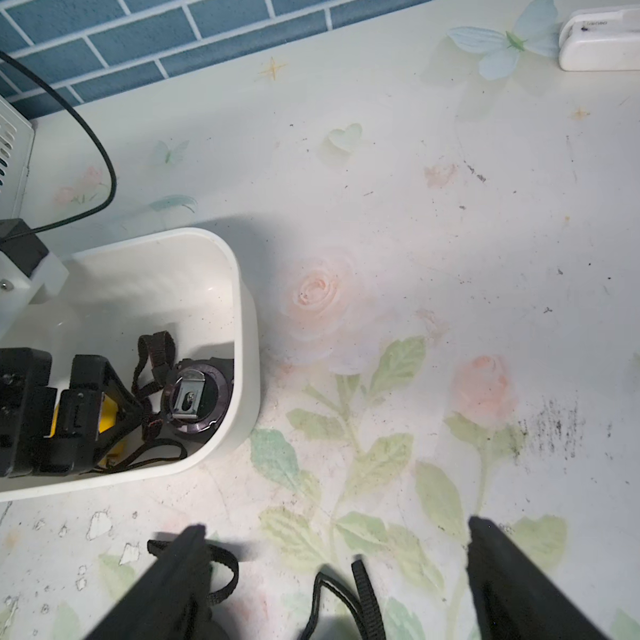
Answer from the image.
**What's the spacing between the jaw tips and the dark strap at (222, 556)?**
19.9 centimeters

